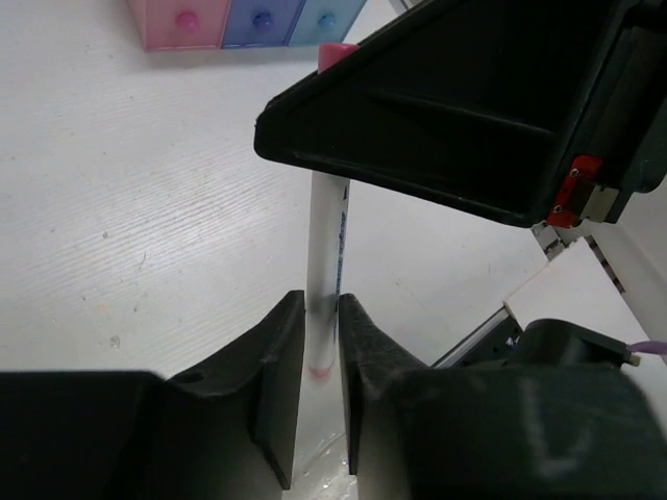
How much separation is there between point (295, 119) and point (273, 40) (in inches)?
14.65

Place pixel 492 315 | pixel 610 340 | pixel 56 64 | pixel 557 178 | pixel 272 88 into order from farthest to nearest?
pixel 492 315 → pixel 272 88 → pixel 56 64 → pixel 610 340 → pixel 557 178

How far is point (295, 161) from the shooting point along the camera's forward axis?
11.6cm

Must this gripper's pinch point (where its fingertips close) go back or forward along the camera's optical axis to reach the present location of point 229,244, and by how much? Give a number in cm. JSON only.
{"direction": "forward", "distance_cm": 20.4}

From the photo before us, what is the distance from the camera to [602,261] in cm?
55.7

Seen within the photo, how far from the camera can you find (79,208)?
0.313m

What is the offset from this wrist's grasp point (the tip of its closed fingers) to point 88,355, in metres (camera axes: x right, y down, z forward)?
(-0.170, 0.055, 0.137)

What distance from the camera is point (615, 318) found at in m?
0.528

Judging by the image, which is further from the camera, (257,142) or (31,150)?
(31,150)

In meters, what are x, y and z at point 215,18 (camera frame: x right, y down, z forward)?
(-0.111, -0.218, 0.370)

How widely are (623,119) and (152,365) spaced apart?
0.312m

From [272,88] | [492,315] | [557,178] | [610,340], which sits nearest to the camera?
[557,178]

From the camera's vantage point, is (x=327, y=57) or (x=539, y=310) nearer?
(x=327, y=57)

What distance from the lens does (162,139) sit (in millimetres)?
356

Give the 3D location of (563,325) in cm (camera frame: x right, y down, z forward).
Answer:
(17.2, 5.3, 30.6)

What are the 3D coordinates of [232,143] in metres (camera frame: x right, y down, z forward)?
(-0.097, -0.106, 0.383)

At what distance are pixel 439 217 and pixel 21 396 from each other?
455mm

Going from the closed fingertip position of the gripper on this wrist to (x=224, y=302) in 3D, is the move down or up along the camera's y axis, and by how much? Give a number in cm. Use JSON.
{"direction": "down", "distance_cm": 2.2}

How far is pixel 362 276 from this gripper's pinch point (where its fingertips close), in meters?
0.251

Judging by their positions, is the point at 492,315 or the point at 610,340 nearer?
the point at 610,340

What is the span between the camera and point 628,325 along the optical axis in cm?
53.4

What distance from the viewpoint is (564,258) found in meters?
0.523

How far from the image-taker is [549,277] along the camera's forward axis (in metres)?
0.501

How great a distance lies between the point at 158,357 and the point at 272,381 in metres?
0.264

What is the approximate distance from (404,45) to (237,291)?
27.5 centimetres

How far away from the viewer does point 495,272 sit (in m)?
0.473

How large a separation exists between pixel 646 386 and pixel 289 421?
1.889 ft
